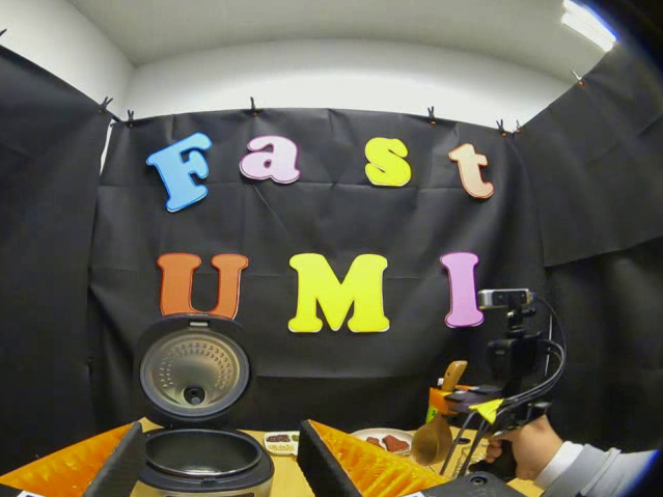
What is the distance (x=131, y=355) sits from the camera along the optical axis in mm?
902

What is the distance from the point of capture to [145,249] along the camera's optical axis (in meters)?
1.03

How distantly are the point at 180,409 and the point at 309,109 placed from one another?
130.9 centimetres

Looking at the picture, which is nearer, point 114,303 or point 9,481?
point 9,481

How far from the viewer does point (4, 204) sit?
0.60 m

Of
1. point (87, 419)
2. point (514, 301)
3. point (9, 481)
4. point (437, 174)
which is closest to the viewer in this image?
point (9, 481)

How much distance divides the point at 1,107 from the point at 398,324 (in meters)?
1.55

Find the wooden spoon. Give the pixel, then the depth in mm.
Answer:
[432, 440], 374 mm

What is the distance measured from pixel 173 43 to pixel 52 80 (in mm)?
1419

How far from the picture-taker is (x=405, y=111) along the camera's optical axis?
1418 mm

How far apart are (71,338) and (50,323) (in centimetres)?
10.4

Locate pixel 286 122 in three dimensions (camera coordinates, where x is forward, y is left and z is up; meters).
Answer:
(1.274, 0.151, 0.590)

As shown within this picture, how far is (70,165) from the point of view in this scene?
0.87 meters

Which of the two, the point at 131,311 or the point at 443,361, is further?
the point at 443,361

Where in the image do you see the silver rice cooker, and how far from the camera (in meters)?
[204,493], 0.273 meters

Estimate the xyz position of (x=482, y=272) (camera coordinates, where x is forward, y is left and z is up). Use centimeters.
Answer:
(115.9, -58.2, -8.3)

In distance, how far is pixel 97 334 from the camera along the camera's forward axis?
0.90 metres

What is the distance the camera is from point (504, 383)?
11.93 inches

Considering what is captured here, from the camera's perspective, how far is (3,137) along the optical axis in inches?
22.49
